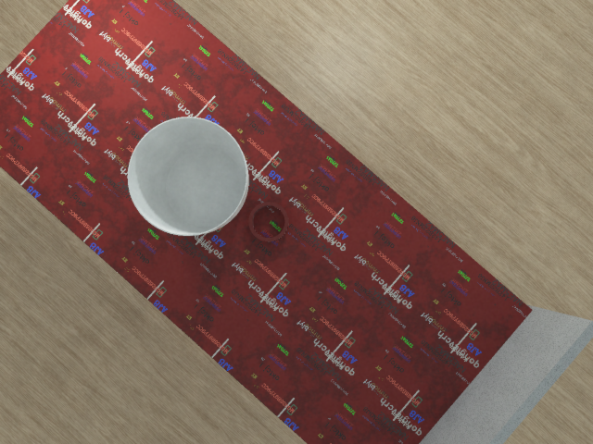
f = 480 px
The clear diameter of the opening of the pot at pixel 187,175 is 0.24 metres.
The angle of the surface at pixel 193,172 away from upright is 90°.
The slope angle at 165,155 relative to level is 80°.
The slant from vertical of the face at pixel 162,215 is 9°.
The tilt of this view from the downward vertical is 3°.
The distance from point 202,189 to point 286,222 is 0.22 metres.
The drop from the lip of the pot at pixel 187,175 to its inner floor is 0.18 metres.
